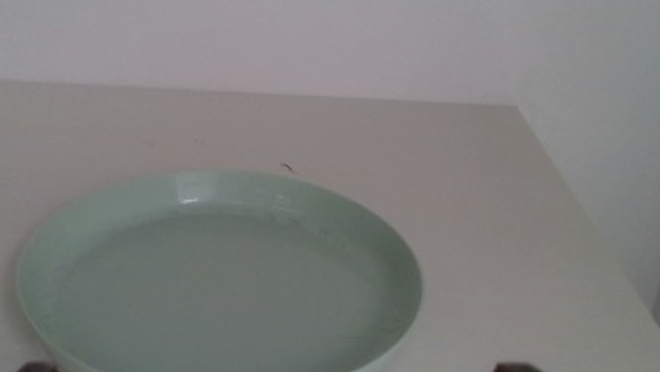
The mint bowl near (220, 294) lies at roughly 42.0 centimeters from the camera.
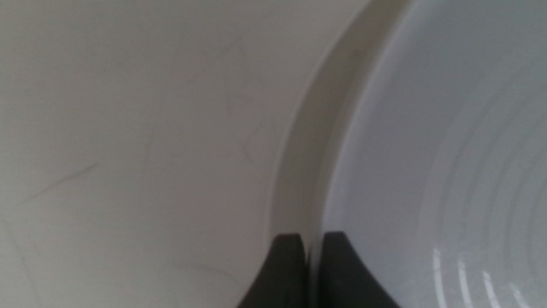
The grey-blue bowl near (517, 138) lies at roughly 13.5 centimeters from the camera.
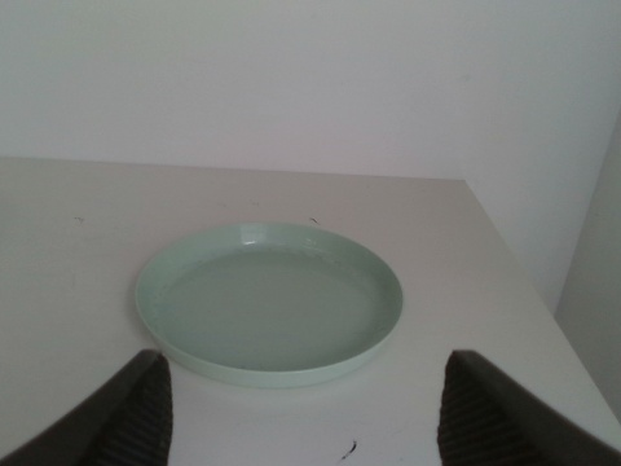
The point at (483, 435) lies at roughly 9.9 centimeters from the camera.
